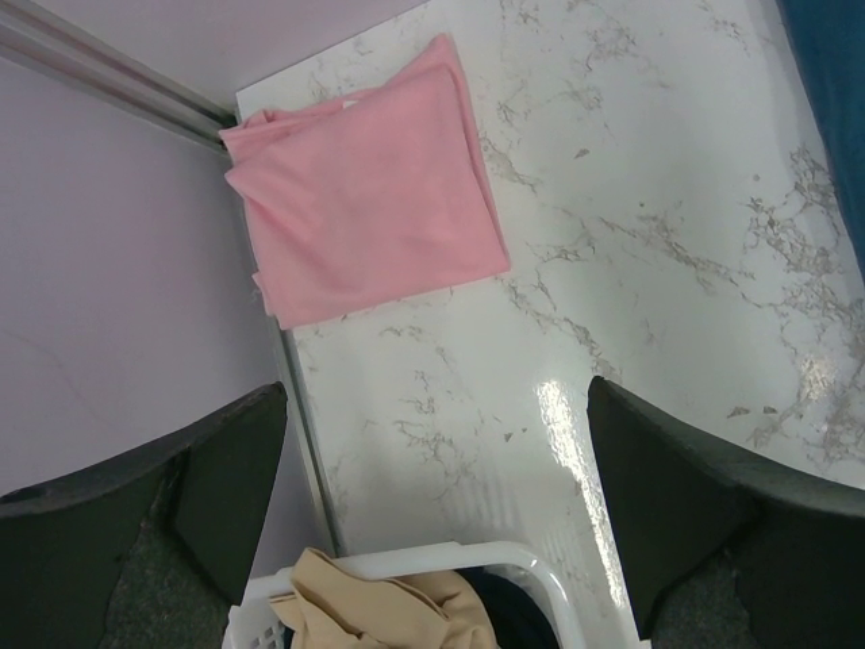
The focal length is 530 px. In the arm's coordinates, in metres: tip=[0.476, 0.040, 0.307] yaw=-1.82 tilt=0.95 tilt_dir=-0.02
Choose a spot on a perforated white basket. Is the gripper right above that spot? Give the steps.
Perforated white basket: pixel (253, 625)
Going straight down, the gripper lands at: (551, 361)
Offset right in the picture ≈ -0.218 m
Offset up in the picture ≈ -0.202 m
Picture right, in the arm's axes = (cos(yaw), sin(yaw)) = (cos(-1.82), sin(-1.82)) = (-0.247, -0.969)
Picture up, in the arm's axes = (-sin(yaw), cos(yaw)) = (0.969, -0.247)
Move = offset right * picture right + offset up * picture up = -0.218 * (-0.247, -0.969) + (-0.202) * (0.969, -0.247) = (-0.142, 0.261) m
Target = tip + move = (0.476, 0.040) + (-0.142, 0.261) = (0.334, 0.301) m
Length of the move = sqrt((-0.142)^2 + 0.261^2) = 0.297 m
Lined up (within 0.02 m)? 0.297 >= 0.02, so no
